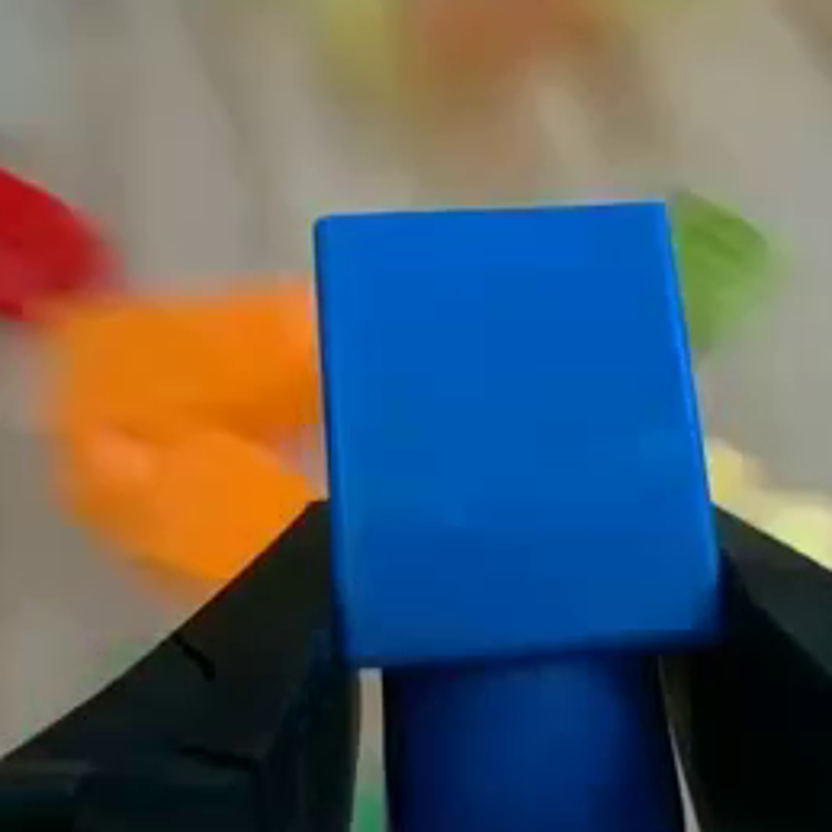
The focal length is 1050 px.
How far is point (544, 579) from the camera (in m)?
0.082
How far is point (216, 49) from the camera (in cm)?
38.2
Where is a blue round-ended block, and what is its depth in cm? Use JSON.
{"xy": [531, 766], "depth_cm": 8.2}
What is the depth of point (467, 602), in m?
0.082
